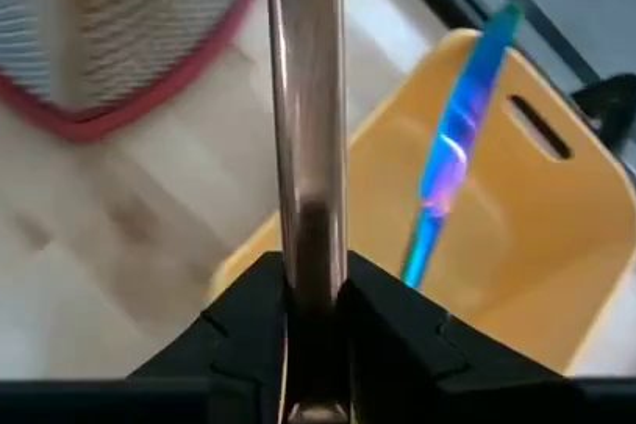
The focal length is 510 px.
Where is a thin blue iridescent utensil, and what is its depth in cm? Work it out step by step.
Location: (447, 165)
Edges: (436, 136), (471, 149)
Span in the image = √((471 - 436)² + (149 - 136)²) = 37 px
Real span ≈ 1.8 cm
Distance from the camera = focal length × real span / span in the image = 510 × 1.8 / 37 = 24.8 cm
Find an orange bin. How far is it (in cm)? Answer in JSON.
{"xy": [541, 243], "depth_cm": 29.9}
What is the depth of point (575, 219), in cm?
27.9
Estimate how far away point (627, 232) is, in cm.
25.7
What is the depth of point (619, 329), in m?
0.338
